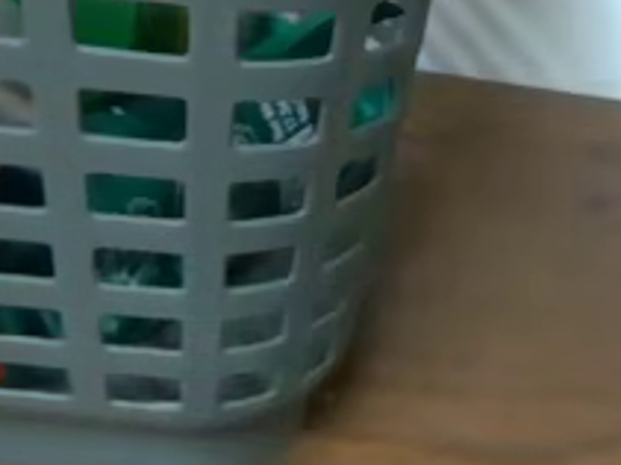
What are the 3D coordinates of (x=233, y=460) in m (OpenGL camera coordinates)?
(-0.023, -0.074, -0.321)

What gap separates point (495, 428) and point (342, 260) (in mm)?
113

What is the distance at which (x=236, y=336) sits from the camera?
0.278m

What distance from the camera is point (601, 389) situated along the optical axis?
36.7cm

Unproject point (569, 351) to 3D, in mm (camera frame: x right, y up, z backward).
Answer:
(107, -49, -386)

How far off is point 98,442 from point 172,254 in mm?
82

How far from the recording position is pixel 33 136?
0.751 ft

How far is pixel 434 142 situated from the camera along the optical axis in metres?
0.534

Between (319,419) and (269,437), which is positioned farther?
(319,419)

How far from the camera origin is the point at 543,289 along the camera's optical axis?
1.380ft

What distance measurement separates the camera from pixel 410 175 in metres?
0.500

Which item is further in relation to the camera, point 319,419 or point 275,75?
point 319,419

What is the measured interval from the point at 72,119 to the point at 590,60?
44.3cm

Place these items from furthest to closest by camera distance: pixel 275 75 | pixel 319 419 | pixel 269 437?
pixel 319 419
pixel 269 437
pixel 275 75

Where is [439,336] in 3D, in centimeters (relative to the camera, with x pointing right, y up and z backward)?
(5.4, -4.3, -39.0)

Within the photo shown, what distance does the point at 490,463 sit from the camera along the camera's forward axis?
0.333 m

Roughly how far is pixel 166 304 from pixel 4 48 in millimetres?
78

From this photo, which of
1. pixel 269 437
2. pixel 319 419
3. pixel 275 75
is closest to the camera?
pixel 275 75

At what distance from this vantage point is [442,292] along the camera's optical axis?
0.416 metres

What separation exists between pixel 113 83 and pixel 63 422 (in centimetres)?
12.7

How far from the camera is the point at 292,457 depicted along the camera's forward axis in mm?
333

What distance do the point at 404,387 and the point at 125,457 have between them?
0.347 ft

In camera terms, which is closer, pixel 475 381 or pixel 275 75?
pixel 275 75
